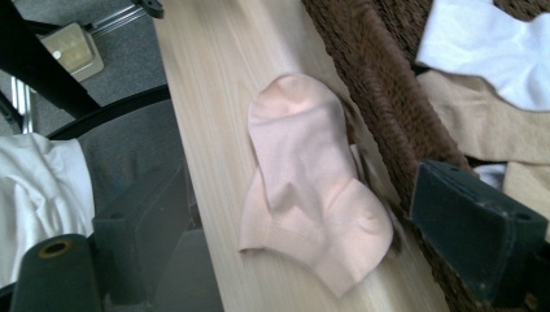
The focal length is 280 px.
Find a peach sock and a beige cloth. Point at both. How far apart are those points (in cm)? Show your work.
Peach sock: at (315, 217), depth ≈ 22.6 cm
Beige cloth: at (498, 133), depth ≈ 20.2 cm
Gap across the image ≈ 14.5 cm
Depth gap = 22.6 - 20.2 = 2.4 cm
Straight-line distance = √(gap across the image² + depth gap²) = √(14.5² + 2.4²) = 14.7 cm
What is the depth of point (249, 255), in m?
0.228
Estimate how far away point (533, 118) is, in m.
0.199
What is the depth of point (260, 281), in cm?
22.1
